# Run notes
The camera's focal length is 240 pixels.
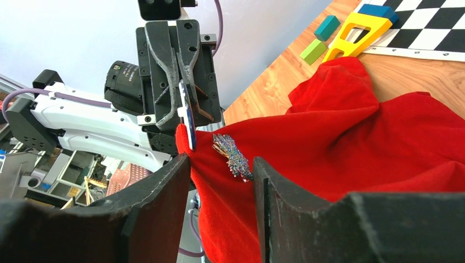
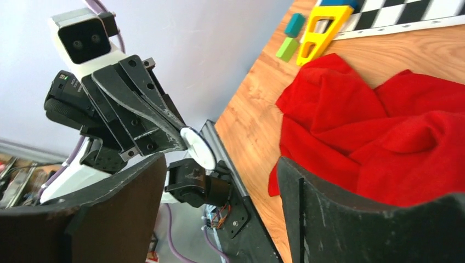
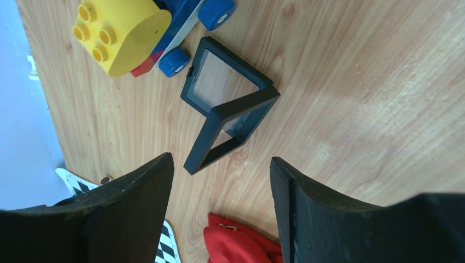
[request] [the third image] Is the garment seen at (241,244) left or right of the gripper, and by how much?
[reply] 0.8 in to the right
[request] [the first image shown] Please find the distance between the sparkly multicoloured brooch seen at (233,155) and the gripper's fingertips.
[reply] 0.6 in
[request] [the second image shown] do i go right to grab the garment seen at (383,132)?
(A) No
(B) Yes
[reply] B
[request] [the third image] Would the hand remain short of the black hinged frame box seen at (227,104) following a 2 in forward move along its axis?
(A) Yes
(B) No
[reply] B
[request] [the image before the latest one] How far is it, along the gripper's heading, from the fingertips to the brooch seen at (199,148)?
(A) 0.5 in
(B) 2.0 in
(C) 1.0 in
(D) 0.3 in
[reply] C
